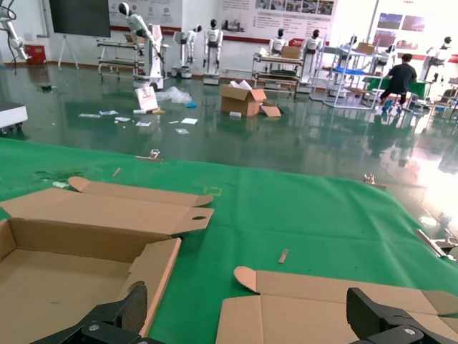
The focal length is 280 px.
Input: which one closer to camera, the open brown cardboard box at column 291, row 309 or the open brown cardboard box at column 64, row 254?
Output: open brown cardboard box at column 291, row 309
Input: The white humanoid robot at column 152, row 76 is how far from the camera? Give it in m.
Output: 5.136
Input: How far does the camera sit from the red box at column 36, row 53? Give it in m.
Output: 5.689
